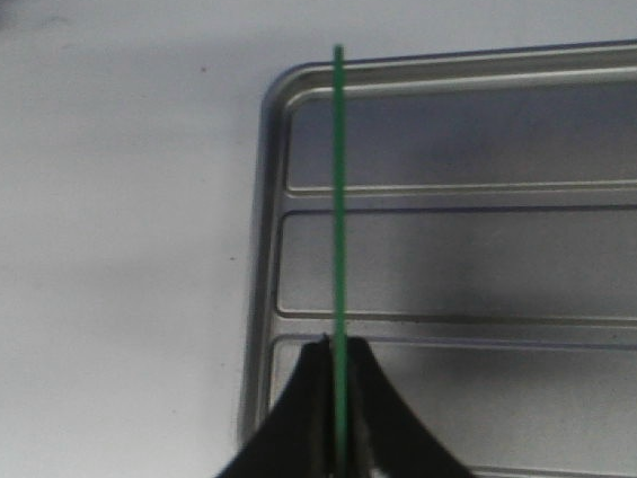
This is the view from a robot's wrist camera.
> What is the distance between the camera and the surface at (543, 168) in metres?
0.189
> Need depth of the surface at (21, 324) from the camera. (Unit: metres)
0.217
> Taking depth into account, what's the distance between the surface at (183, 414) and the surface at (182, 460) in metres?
0.015
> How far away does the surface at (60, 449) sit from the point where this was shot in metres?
0.201
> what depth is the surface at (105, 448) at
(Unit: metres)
0.198
